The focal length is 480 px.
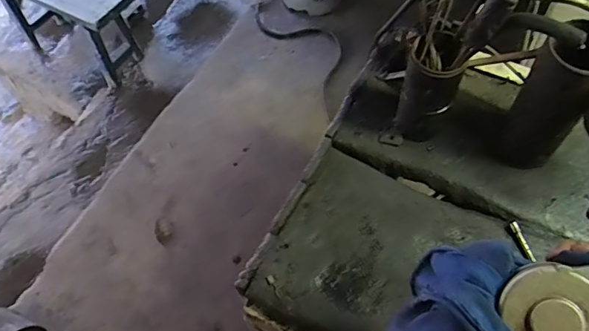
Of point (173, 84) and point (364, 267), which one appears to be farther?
point (173, 84)

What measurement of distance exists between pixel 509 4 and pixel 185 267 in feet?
4.49

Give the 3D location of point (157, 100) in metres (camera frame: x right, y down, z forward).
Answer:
(-0.693, -0.332, 2.504)

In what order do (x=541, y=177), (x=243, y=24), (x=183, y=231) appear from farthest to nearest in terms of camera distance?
(x=243, y=24), (x=183, y=231), (x=541, y=177)

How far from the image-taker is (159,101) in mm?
2502

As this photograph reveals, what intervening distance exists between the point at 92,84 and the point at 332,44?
1316 millimetres

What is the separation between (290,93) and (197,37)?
0.99 meters

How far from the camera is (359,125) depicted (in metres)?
0.82

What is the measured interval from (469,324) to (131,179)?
66.98 inches

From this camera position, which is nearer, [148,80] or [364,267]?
[364,267]

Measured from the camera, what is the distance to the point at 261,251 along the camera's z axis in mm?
728

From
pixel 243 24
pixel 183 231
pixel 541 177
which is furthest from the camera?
pixel 243 24

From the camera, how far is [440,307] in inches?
14.00

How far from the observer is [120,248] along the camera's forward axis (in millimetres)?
1759

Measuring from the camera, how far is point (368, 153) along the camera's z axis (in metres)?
0.81

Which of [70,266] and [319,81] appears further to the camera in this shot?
[319,81]

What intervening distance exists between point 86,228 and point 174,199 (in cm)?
32.8

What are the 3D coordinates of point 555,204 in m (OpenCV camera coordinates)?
(0.408, 0.061, 0.716)

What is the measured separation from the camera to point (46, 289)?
1.71 m

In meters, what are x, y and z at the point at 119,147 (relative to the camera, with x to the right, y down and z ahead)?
(-0.826, -0.086, 2.336)

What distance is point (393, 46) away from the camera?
34.98 inches

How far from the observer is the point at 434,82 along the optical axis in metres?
0.65

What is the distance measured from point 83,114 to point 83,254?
1015mm
